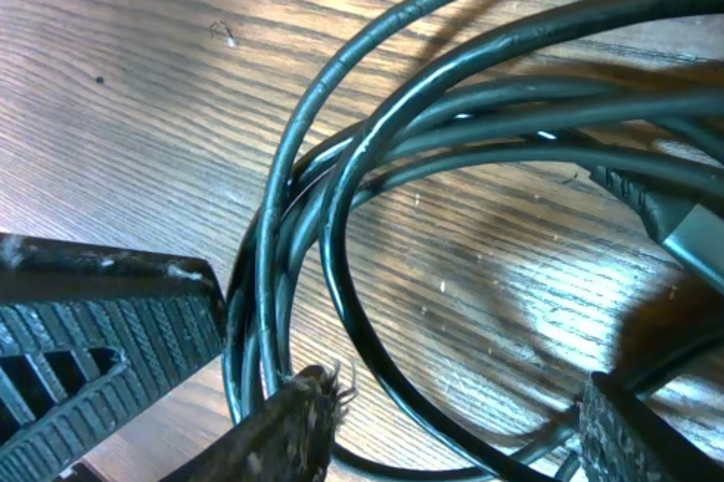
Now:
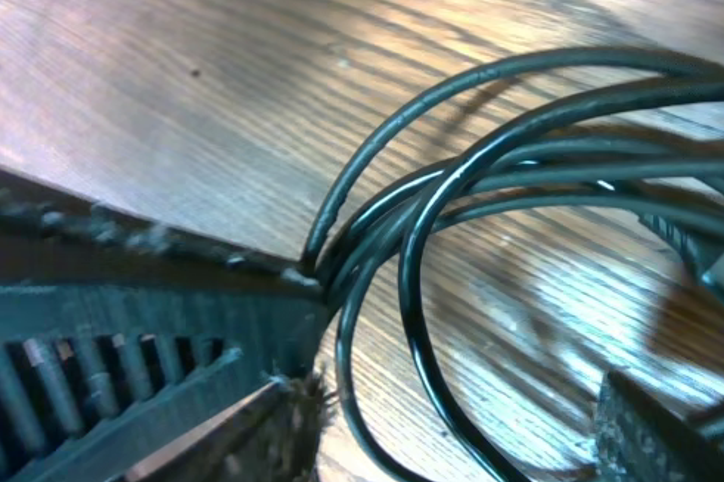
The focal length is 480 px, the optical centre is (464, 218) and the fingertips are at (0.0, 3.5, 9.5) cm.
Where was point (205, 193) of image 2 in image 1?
[135, 204]
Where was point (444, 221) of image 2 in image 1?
[365, 193]
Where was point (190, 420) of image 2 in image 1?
[87, 438]
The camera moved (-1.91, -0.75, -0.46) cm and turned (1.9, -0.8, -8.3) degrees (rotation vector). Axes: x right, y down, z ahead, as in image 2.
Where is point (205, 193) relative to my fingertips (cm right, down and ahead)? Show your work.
In image 1: (135, 204)
Lens distortion: small
With the camera's turn undone = (135, 204) rotated by (-1.9, 0.8, 8.3) degrees = (150, 174)
Disparity in x = 150 - 205 = -55 px
Pixels from centre = 150 - 464 = -314 px
Depth = (focal length * move right - pixels from centre * move ahead) / disparity = (480 * (-1.91) - (-314) * (-0.46)) / (-55) = (-916.8 - 144.44) / (-55) = -1061.24 / (-55) = 19.3 cm
Right of the camera = (x - centre x) * depth / focal length = (205 - 464) * 19.3 / 480 = -10.4 cm
Down from the camera = (y - centre y) * depth / focal length = (193 - 218) * 19.3 / 480 = -1.0 cm
From the fingertips = (right, down, depth) - fingertips = (-10.4, -1.0, 19.3) - (0.0, 3.5, 9.5) = (-10.4, -4.5, 9.8) cm
Between the fingers? no
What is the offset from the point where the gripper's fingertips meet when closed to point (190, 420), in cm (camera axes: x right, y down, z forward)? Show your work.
In image 1: (87, 438)
Lens distortion: small
With the camera's turn undone = (87, 438) rotated by (-1.9, 0.8, 8.3) degrees = (64, 398)
Disparity in x = 64 - 190 = -126 px
Pixels from centre = 64 - 464 = -400 px
Depth = (focal length * move right - pixels from centre * move ahead) / disparity = (480 * (-1.91) - (-400) * (-0.46)) / (-126) = (-916.8 - 184) / (-126) = -1100.8 / (-126) = 8.7 cm
Right of the camera = (x - centre x) * depth / focal length = (190 - 464) * 8.7 / 480 = -5.0 cm
Down from the camera = (y - centre y) * depth / focal length = (420 - 218) * 8.7 / 480 = 3.7 cm
From the fingertips = (right, down, depth) - fingertips = (-5.0, 3.7, 8.7) - (0.0, 3.5, 9.5) = (-5.0, 0.2, -0.8) cm
Between the fingers? no
